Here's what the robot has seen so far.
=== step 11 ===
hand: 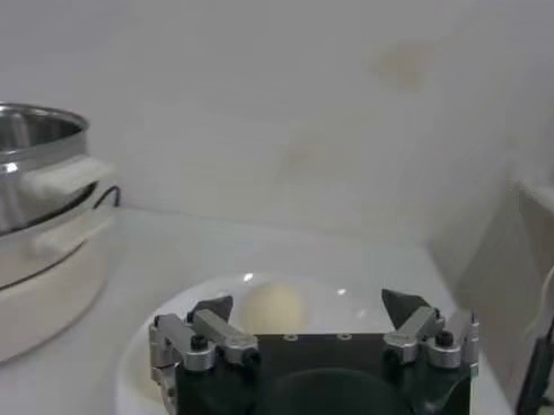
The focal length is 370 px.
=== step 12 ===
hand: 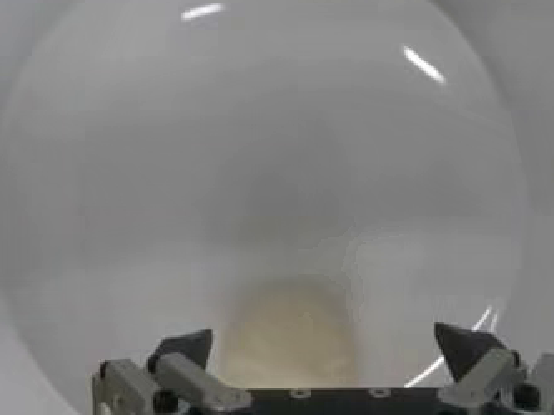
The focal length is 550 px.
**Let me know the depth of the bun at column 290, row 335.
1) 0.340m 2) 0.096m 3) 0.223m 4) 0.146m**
1

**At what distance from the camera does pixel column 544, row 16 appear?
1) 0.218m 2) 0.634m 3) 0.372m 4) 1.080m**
3

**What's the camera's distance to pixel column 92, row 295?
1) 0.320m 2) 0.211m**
1

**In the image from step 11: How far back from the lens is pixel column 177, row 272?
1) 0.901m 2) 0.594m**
2

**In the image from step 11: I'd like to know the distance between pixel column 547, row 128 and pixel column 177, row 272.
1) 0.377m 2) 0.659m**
2

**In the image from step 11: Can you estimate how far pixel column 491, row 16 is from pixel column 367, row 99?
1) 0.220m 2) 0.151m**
1

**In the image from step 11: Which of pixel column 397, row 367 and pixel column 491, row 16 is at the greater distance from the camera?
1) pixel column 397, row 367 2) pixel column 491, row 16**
2

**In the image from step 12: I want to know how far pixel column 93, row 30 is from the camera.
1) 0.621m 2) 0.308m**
2

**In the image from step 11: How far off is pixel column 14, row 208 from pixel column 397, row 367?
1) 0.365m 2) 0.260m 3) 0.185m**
1

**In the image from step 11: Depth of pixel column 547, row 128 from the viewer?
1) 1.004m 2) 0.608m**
2

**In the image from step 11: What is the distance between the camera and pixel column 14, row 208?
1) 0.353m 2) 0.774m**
1

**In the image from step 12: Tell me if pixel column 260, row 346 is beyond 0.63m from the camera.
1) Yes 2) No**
2

